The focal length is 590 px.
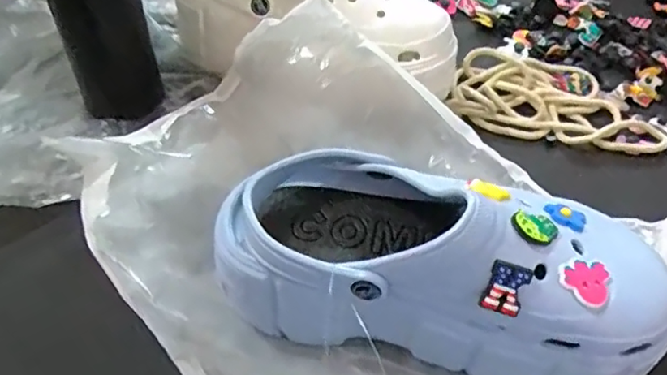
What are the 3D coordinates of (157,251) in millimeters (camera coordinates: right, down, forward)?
(-110, 40, 386)

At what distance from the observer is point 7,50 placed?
1.678ft

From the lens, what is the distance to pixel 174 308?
360mm

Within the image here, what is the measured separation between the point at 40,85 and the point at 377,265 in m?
0.369

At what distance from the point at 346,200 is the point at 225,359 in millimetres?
118

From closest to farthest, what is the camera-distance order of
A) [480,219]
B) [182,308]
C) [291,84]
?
[480,219] → [182,308] → [291,84]

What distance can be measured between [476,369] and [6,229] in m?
0.332

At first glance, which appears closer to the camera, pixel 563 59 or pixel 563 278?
pixel 563 278

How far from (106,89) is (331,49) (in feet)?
0.707

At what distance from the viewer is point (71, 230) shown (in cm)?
42.4

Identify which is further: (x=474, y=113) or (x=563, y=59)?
(x=563, y=59)

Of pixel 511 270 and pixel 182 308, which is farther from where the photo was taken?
pixel 182 308

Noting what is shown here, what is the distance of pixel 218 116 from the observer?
18.24 inches

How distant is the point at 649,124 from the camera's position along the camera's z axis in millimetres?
499

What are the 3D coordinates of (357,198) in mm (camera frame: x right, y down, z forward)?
(15, 7, 373)

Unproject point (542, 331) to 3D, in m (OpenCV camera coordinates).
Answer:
(0.106, 0.073, 0.300)

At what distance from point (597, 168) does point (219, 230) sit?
0.314m

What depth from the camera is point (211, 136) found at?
1.484 ft

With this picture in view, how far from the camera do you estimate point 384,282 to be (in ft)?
0.998

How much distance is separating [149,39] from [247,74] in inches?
4.15

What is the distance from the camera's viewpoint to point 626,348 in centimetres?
29.7

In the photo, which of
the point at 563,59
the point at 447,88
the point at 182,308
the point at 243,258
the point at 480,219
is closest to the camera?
the point at 480,219

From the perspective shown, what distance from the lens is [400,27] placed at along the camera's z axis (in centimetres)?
46.8
